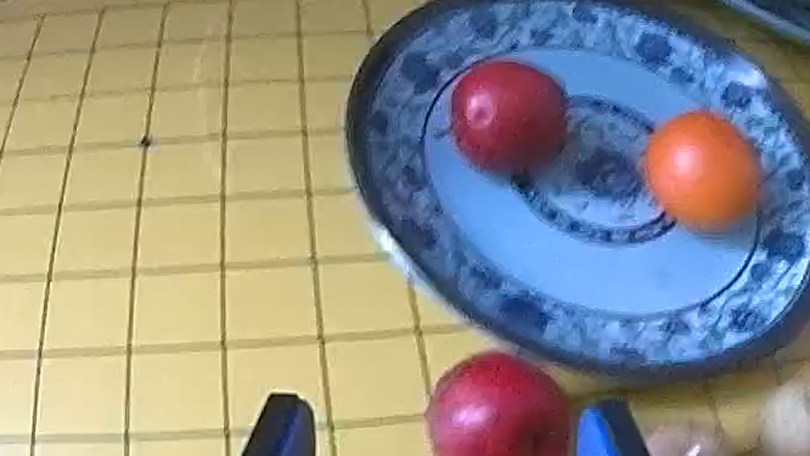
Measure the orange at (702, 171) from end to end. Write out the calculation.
True span ≈ 3.3 cm
Endpoints: (668, 120), (737, 222)
Apparent span = sqrt((737 - 668)^2 + (222 - 120)^2) = 123 px
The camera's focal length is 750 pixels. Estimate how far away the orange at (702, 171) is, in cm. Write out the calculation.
Distance = focal length * true span / apparent span = 750 * 3.3 / 123 = 20.1 cm
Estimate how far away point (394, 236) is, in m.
0.176
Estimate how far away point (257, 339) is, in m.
0.174
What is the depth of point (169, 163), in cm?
20.1
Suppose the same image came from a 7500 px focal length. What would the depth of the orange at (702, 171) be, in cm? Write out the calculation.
Distance = focal length * true span / apparent span = 7500 * 3.3 / 123 = 201.2 cm
